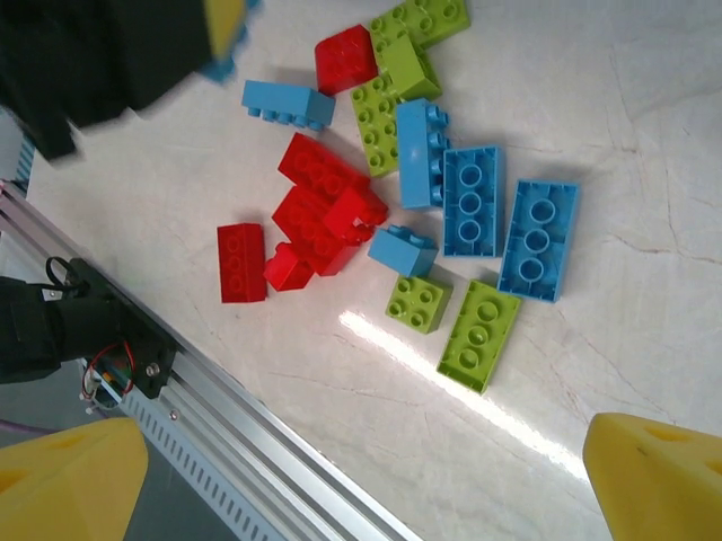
1. If a person nudged the light blue brick at (475, 171) into line with the gripper, toward which side of the image would they nudge it?
a) right b) left
b
2. After the gripper moves 30 cm in its pointing direction, are the fingertips short of the point level with the light blue brick at (475, 171)?
a) No b) Yes
a
3. to line up with the lime green brick at (375, 98), should the gripper go left or right?
a) left b) right
b
4. Can you tell me whether the gripper should move up or down in the image to get closer to the lime green brick at (375, 98)?
a) up b) down
a
5. In the camera frame, which vertical direction should the end effector take to move toward the light blue brick at (475, 171): up or down?
a) down b) up
b
